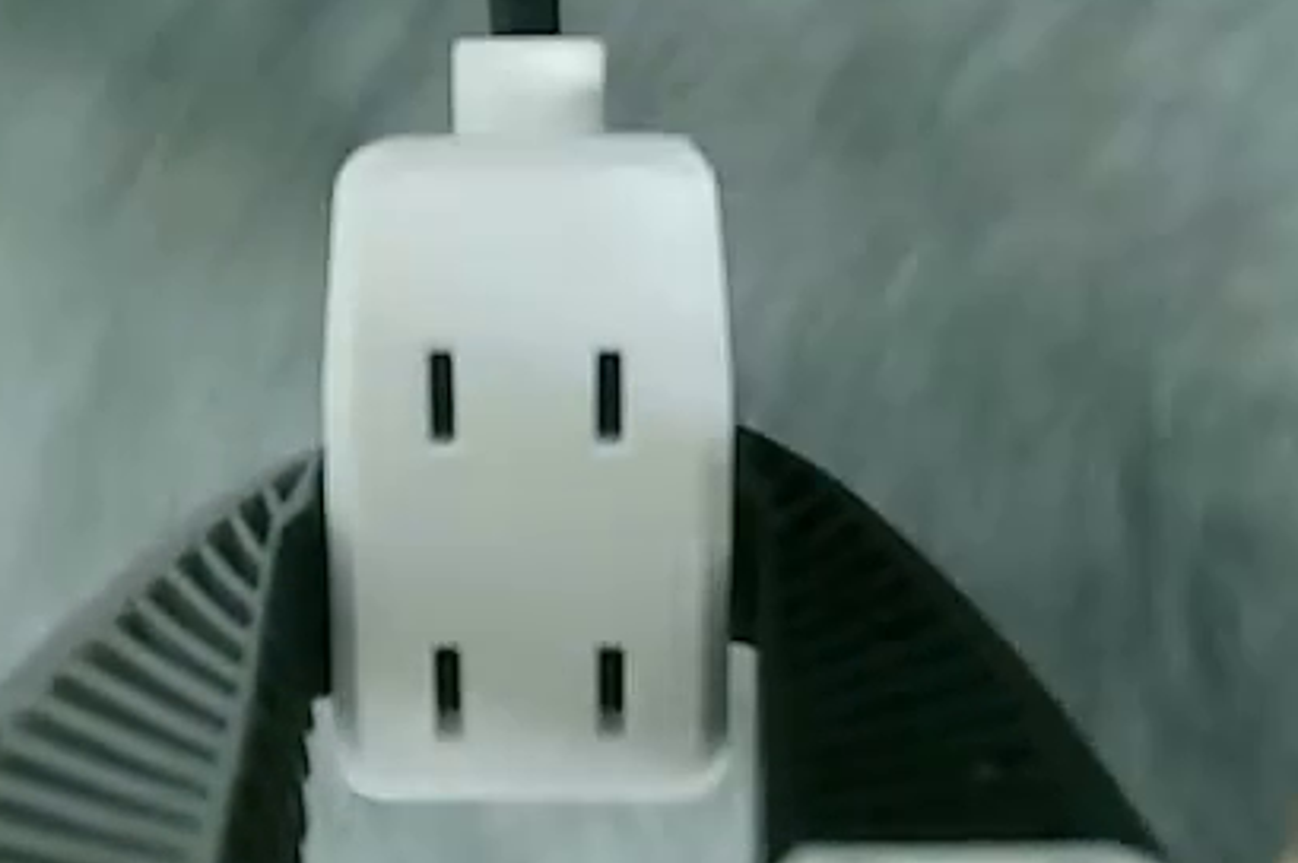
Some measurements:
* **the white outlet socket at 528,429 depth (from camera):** 107 mm
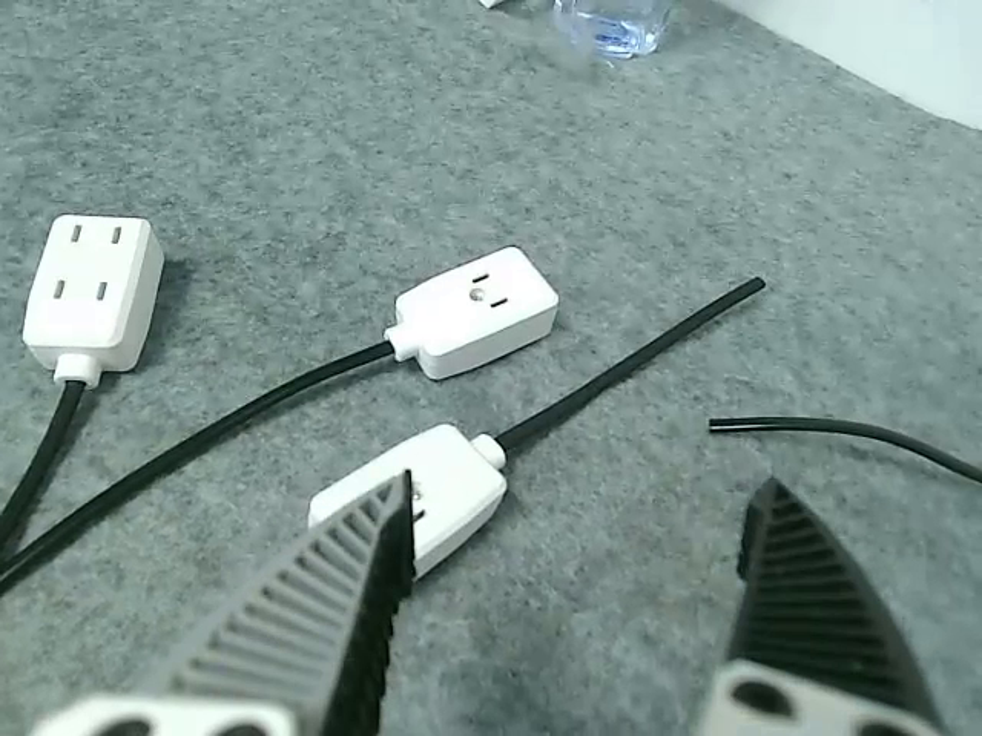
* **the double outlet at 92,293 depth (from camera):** 205 mm
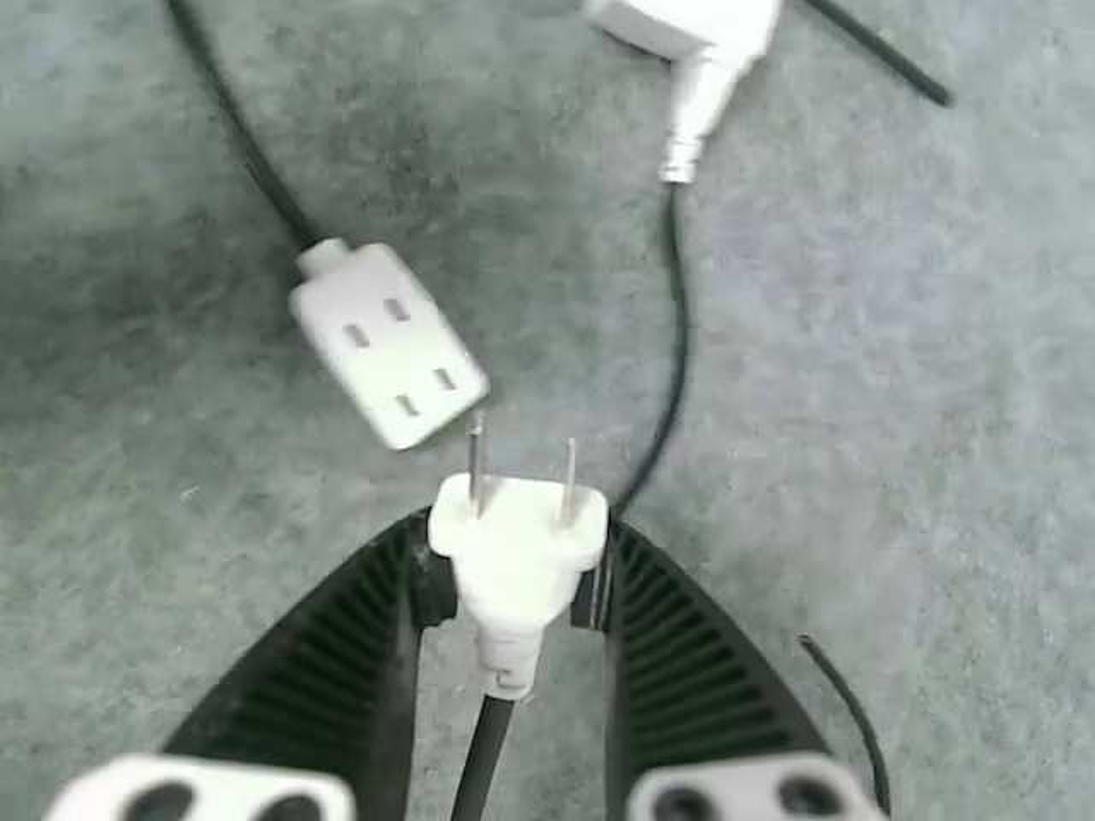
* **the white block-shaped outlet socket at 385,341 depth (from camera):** 199 mm
